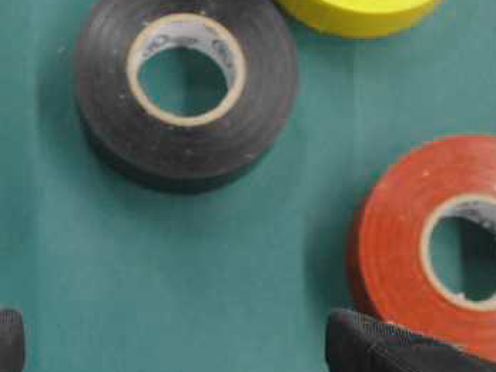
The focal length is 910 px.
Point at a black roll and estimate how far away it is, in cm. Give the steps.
Pixel: (193, 7)
Endpoints: (76, 79), (297, 79)
Span in pixels = 297 − 76 = 221 px
Physical span ≈ 6.9 cm
Depth = focal length × physical span ÷ span in pixels = 910 × 6.9 ÷ 221 = 28.4 cm
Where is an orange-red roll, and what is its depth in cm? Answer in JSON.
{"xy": [488, 180], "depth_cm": 28.0}
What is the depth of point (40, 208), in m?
0.289
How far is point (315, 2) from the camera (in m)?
0.290
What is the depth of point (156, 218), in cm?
29.1
